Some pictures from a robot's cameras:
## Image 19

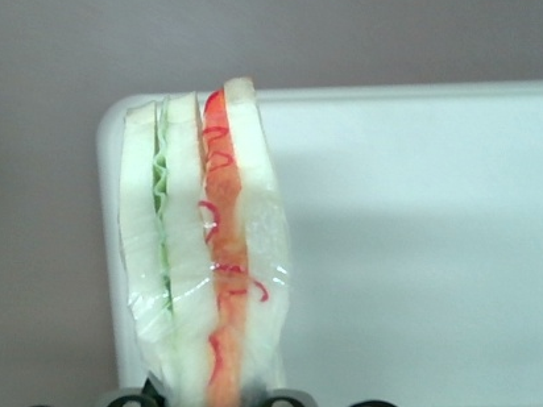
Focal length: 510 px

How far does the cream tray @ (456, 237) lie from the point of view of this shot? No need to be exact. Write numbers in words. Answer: thirty-eight centimetres
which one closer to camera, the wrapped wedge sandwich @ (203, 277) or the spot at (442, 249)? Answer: the wrapped wedge sandwich @ (203, 277)
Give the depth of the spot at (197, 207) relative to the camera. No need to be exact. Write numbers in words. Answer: fourteen centimetres
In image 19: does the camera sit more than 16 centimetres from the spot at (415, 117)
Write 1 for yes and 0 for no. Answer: 1
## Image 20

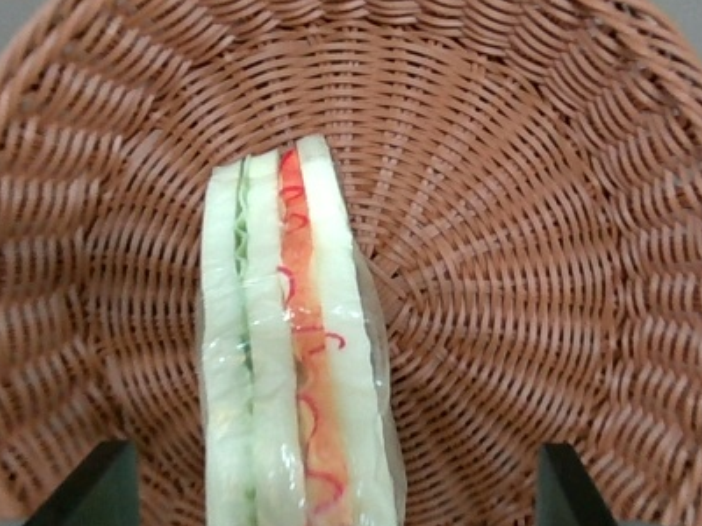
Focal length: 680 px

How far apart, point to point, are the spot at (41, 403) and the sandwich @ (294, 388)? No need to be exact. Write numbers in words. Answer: thirteen centimetres
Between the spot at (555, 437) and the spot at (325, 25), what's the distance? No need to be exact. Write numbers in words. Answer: nineteen centimetres
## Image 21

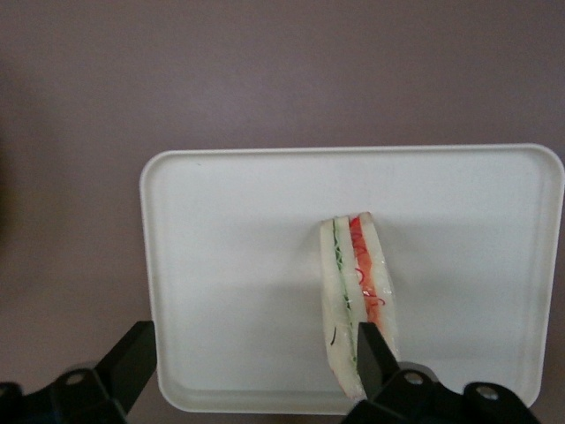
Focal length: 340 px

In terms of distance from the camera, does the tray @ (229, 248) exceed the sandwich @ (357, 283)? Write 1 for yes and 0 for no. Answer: 1
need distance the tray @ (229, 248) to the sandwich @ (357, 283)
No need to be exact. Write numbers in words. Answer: thirteen centimetres
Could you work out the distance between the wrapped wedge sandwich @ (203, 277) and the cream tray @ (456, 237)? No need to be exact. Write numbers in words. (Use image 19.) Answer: twenty-nine centimetres
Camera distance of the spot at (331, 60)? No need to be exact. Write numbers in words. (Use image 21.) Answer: thirty centimetres
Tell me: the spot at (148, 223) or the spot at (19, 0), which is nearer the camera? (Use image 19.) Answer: the spot at (148, 223)
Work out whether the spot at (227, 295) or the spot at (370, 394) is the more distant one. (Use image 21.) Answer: the spot at (227, 295)
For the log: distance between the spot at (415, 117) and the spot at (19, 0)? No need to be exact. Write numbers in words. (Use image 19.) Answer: twenty-nine centimetres
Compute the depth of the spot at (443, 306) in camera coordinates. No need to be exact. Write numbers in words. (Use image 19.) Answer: thirty-nine centimetres
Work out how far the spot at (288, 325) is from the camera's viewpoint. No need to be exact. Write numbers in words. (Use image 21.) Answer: thirty-four centimetres
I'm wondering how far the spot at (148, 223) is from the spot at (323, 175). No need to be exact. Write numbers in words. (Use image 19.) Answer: twenty-four centimetres
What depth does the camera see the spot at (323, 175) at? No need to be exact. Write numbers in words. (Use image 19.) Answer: thirty-seven centimetres
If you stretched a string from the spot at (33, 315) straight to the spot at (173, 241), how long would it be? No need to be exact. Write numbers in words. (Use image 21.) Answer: eighteen centimetres
